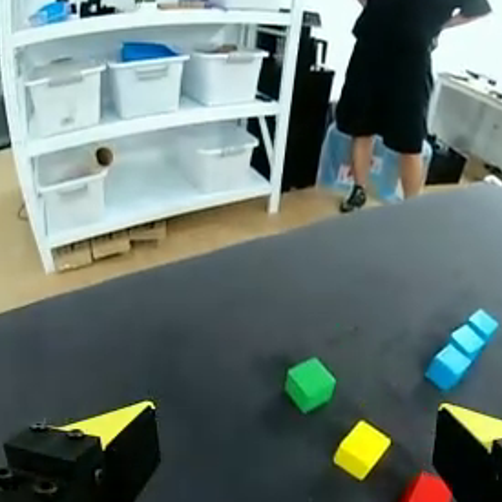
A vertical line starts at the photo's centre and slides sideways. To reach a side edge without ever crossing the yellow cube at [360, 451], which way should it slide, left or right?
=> left
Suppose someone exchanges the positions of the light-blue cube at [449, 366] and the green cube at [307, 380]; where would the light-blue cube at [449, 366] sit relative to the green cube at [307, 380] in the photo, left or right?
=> left
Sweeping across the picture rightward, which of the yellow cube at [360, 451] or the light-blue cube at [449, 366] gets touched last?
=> the light-blue cube
